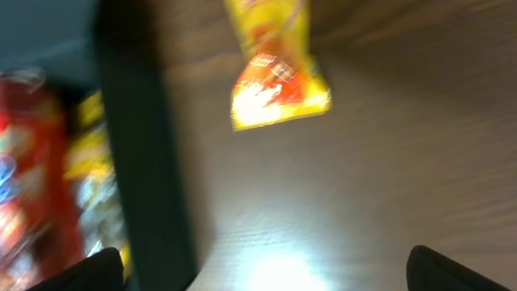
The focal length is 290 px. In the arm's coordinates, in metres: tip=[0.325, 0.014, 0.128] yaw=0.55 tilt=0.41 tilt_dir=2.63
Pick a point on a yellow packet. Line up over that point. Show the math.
Yellow packet: at (280, 93)
Where the gripper would land: (298, 193)
Gap right in the picture: about -0.012 m
Gap up in the picture: about 0.073 m
Picture right, in the arm's axes = (cos(yaw), sin(yaw)) = (cos(0.55), sin(0.55)) = (0.853, 0.523)
Picture up, in the arm's axes = (-sin(yaw), cos(yaw)) = (-0.523, 0.853)
Move = gap right * picture right + gap up * picture up = -0.012 * (0.853, 0.523) + 0.073 * (-0.523, 0.853) = (-0.048, 0.056) m
New position = tip + move = (0.325, 0.014) + (-0.048, 0.056) = (0.277, 0.070) m
Length of the move = sqrt((-0.048)^2 + 0.056^2) = 0.074 m
Lined up before the move (within 0.02 m)? 0.074 >= 0.02, so no
